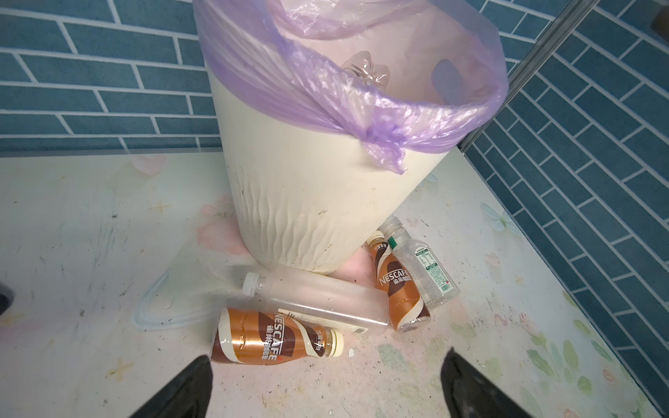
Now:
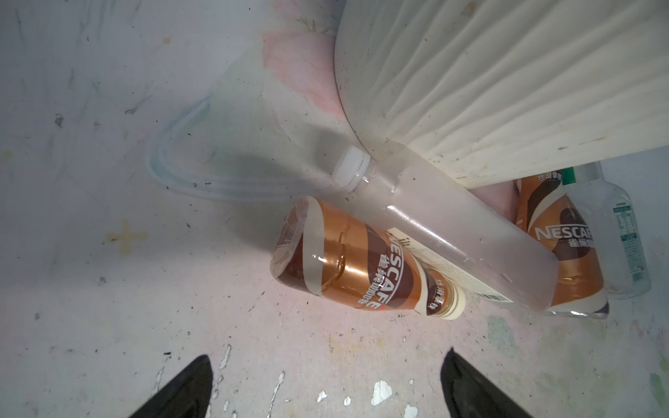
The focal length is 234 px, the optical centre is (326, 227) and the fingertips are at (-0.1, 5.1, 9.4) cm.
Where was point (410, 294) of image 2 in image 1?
[295, 344]
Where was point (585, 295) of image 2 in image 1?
[409, 309]
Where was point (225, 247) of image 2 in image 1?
[183, 355]
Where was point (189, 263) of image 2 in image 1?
[160, 373]
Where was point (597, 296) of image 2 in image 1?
[416, 307]
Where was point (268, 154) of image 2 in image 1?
[206, 290]
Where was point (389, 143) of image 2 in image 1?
[271, 263]
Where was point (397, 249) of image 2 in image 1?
[279, 320]
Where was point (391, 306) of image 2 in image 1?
[286, 356]
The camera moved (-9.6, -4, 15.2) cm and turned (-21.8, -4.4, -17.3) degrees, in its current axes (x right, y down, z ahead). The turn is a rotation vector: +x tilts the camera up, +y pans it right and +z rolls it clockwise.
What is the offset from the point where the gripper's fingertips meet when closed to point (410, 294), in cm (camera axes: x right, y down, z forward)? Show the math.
Match in image 1: (295, 344)
Lens distortion: small
With the camera's turn undone = (295, 344) rotated by (21.8, 4.4, 17.3) degrees = (298, 237)
Disparity in x = 298 − 410 = -112 px
Pixels from centre = 298 − 326 = -28 px
Depth = (focal length × move right − pixels from centre × move ahead) ÷ disparity = (234 × (-9.6) − (-28) × 15.2) ÷ (-112) = (-2246.4 − (-425.6)) ÷ (-112) = -1820.8 ÷ (-112) = 16.3 cm
Right of the camera ≈ 5.9 cm
Down from the camera ≈ 4.3 cm
From the fingertips = (right, down, depth) − fingertips = (5.9, 4.3, 16.3) − (-0.1, 5.1, 9.4) = (6.0, -0.8, 6.9) cm
Between the fingers? no
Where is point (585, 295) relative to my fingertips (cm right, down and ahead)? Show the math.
Match in image 1: (409, 309)
Lens distortion: small
With the camera's turn undone = (409, 309) rotated by (21.8, 4.4, 17.3) degrees = (409, 241)
Disparity in x = 409 − 585 = -176 px
Pixels from centre = 409 − 326 = 83 px
Depth = (focal length × move right − pixels from centre × move ahead) ÷ disparity = (234 × (-9.6) − 83 × 15.2) ÷ (-176) = (-2246.4 − 1261.6) ÷ (-176) = -3508 ÷ (-176) = 19.9 cm
Right of the camera ≈ 22.1 cm
Down from the camera ≈ 5.3 cm
From the fingertips = (right, down, depth) − fingertips = (22.1, 5.3, 19.9) − (-0.1, 5.1, 9.4) = (22.2, 0.2, 10.5) cm
Between the fingers? no
